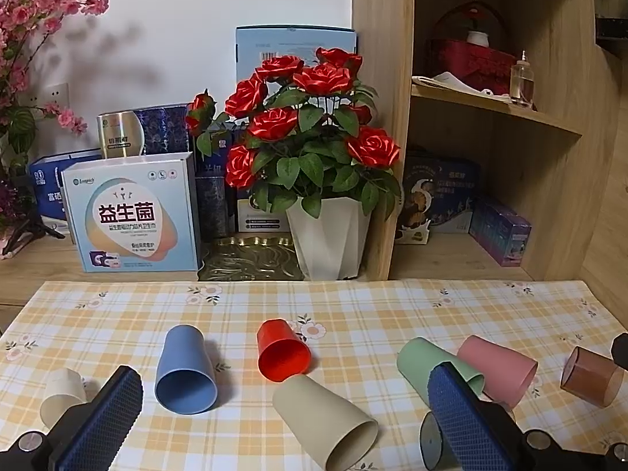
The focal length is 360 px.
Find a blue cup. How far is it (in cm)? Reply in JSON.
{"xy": [184, 387], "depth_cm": 40.4}
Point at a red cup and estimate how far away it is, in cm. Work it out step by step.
Pixel: (283, 353)
Opposite edges: (259, 351), (308, 349)
Apparent size = sqrt((308 - 259)**2 + (351 - 349)**2) = 49 px
Real size ~ 6.4 cm
Distance from the camera = focal length * real size / apparent size = 360 * 6.4 / 49 = 47.0 cm
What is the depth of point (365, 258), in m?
0.696
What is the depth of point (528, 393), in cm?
38.6
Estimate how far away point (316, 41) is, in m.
0.671
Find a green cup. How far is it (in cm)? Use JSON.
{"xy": [418, 356], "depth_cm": 40.0}
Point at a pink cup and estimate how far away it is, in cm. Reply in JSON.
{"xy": [508, 371], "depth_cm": 35.4}
